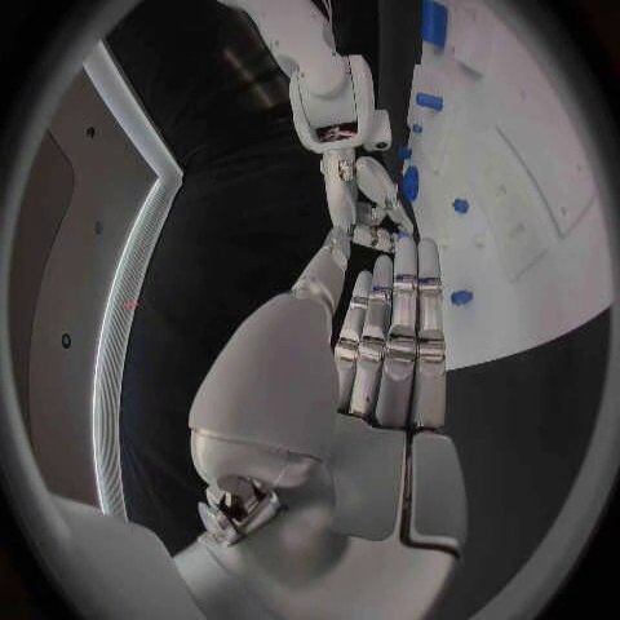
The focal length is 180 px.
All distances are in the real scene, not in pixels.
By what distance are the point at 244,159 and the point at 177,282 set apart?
832 mm

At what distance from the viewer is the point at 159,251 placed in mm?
980

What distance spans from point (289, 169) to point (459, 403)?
1.160m

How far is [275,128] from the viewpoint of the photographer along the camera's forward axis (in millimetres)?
1041

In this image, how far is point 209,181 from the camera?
41.75 inches

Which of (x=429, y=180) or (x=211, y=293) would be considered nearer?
(x=429, y=180)

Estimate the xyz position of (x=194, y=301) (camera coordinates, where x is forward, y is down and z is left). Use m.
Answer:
(0.822, -0.038, 0.634)

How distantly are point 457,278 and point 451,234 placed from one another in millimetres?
52

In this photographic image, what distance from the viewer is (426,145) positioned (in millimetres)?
202

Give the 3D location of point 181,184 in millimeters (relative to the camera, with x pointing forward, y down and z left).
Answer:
(1089, -851, 1100)

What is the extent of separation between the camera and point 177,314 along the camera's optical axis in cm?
79.7

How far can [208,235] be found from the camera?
3.032 feet

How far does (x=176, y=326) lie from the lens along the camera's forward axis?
2.533ft

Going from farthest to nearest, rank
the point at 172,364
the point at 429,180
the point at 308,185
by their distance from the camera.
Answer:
1. the point at 308,185
2. the point at 172,364
3. the point at 429,180

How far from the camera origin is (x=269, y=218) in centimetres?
87.7

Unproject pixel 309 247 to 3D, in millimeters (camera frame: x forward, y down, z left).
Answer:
(799, -235, 14)

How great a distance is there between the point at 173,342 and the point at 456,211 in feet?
3.661

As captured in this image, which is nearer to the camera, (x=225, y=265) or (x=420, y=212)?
(x=420, y=212)

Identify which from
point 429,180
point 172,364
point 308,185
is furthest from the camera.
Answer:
point 308,185

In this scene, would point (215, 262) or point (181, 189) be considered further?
point (181, 189)

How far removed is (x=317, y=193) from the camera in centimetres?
87.1

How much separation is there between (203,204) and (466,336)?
1411 mm

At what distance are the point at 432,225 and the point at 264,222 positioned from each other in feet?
2.691
